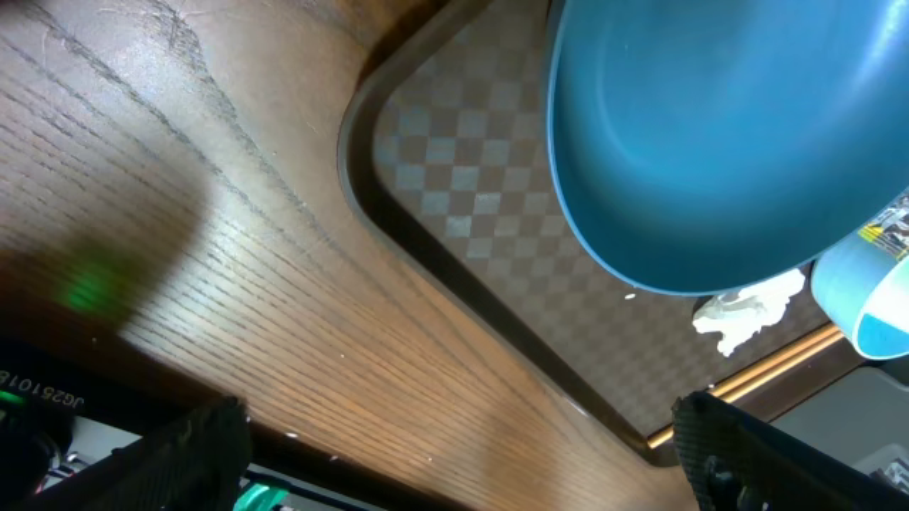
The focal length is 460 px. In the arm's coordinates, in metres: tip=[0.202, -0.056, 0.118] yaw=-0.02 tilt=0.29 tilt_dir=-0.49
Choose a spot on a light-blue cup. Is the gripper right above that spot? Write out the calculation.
Light-blue cup: at (859, 278)
Where the gripper would land: (379, 174)
Offset right in the picture: about 0.251 m
Offset up in the picture: about -0.066 m
Picture right, in the arm's axes = (cos(yaw), sin(yaw)) = (cos(-0.02), sin(-0.02)) = (1.000, -0.020)
Picture up, in the arm's axes = (-sin(yaw), cos(yaw)) = (0.020, 1.000)
Move = offset right * picture right + offset up * picture up = 0.251 * (1.000, -0.020) + (-0.066) * (0.020, 1.000) = (0.250, -0.071) m
Goal = tip + move = (0.202, -0.056) + (0.250, -0.071) = (0.452, -0.127) m
Length of the move = sqrt(0.250^2 + (-0.071)^2) = 0.260 m
Lined up (within 0.02 m)? 0.260 >= 0.02, so no
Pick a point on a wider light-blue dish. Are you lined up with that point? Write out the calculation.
Wider light-blue dish: at (727, 101)
Where the gripper would land: (379, 174)
Offset right in the picture: about 0.165 m
Offset up in the picture: about 0.024 m
Picture right, in the arm's axes = (cos(yaw), sin(yaw)) = (cos(-0.02), sin(-0.02)) = (1.000, -0.020)
Picture up, in the arm's axes = (-sin(yaw), cos(yaw)) = (0.020, 1.000)
Move = offset right * picture right + offset up * picture up = 0.165 * (1.000, -0.020) + 0.024 * (0.020, 1.000) = (0.165, 0.021) m
Goal = tip + move = (0.202, -0.056) + (0.165, 0.021) = (0.367, -0.035) m
Length of the move = sqrt(0.165^2 + 0.021^2) = 0.166 m
Lined up (within 0.02 m)? 0.166 >= 0.02, so no
